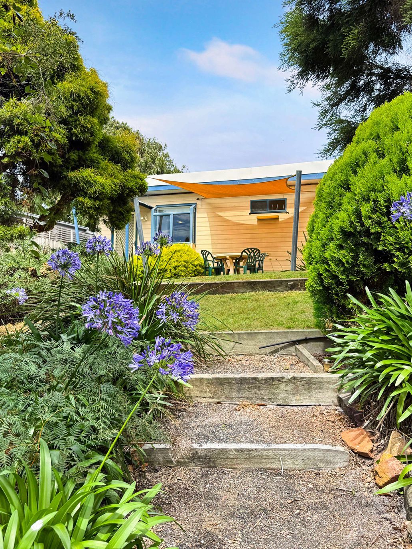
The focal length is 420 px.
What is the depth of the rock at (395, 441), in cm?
233.2
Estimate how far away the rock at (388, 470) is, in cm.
220.7
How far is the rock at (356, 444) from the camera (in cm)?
252.7
